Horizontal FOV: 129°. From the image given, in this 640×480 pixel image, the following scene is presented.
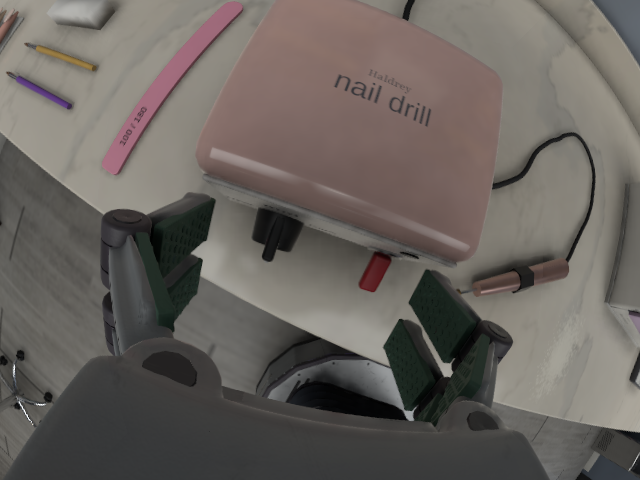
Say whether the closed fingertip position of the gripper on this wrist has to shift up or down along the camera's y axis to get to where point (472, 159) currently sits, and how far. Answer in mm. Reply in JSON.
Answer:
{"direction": "up", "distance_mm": 59}

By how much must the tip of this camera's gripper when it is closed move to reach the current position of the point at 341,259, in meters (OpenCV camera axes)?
(0.020, -0.008, 0.068)

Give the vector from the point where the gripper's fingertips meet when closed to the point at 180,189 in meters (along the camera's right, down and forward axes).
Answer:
(-0.092, -0.057, 0.053)

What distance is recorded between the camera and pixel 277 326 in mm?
1041

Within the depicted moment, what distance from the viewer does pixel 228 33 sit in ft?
0.597

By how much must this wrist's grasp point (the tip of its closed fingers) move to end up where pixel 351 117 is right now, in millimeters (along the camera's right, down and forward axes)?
(18, -72, -19)

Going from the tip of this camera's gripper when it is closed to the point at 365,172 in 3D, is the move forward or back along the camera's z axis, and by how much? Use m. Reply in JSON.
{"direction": "back", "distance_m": 0.018}

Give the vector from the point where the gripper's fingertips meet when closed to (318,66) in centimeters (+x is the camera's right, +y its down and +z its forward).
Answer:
(0.5, -9.6, -2.1)

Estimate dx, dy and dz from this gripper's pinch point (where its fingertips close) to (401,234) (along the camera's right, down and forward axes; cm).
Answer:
(4.0, -2.4, -1.1)

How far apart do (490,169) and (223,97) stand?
0.126 metres

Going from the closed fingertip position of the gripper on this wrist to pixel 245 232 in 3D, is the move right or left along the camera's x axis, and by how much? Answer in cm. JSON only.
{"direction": "left", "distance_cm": 4.5}

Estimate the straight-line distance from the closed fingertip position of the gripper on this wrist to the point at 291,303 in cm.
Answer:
6.8

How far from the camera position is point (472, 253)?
119 millimetres

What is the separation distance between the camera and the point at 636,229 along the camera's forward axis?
22.0 cm

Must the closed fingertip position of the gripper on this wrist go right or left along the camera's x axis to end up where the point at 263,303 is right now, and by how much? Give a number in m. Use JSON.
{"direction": "left", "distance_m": 0.033}

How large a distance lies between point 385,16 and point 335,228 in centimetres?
11.4

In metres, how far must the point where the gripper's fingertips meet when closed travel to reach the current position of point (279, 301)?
0.069

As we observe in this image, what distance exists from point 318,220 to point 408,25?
0.113 meters

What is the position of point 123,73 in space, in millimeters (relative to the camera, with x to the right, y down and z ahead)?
(-165, -140, 170)

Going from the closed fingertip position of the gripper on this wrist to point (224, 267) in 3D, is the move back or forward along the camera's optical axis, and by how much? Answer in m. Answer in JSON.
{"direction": "forward", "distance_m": 0.057}
